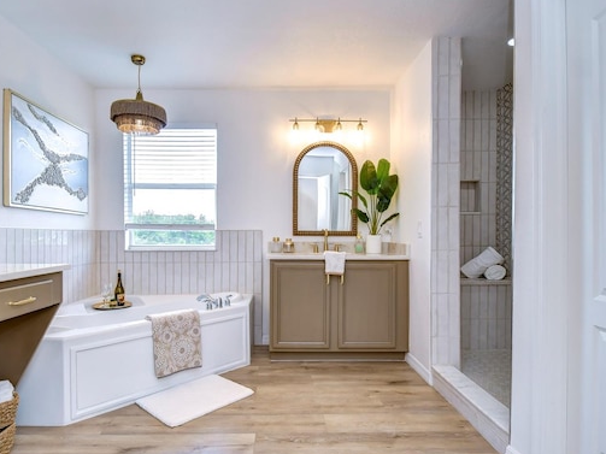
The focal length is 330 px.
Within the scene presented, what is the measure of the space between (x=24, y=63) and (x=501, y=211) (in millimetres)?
4168

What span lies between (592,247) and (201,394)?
220 centimetres

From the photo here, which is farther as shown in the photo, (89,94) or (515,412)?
(89,94)

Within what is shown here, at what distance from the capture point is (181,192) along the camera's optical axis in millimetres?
3244

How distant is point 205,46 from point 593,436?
3.03m

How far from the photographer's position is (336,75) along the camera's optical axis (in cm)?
296

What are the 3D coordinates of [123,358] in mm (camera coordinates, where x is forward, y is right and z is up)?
(2035, -1126, -820)

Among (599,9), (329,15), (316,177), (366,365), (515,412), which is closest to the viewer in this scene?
(599,9)

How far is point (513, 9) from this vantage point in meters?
1.60

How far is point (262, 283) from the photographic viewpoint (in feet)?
10.8

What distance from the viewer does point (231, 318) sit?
269 centimetres

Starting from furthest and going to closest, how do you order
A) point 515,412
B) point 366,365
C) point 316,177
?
point 316,177, point 366,365, point 515,412

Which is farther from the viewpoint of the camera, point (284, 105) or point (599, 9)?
point (284, 105)

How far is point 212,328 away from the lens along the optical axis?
254 centimetres

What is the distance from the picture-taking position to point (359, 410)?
204 cm

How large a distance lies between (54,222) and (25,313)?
133 cm

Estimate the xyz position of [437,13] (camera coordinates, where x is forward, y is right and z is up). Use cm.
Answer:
(215, 86, 136)

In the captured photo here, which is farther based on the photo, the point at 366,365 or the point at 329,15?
the point at 366,365

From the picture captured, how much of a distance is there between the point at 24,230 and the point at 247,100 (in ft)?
7.05

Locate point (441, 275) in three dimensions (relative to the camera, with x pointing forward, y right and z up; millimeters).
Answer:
(2439, 993, -346)

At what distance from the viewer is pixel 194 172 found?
3241 mm

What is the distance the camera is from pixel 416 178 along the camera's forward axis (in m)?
2.71

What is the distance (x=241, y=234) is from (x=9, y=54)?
2146mm
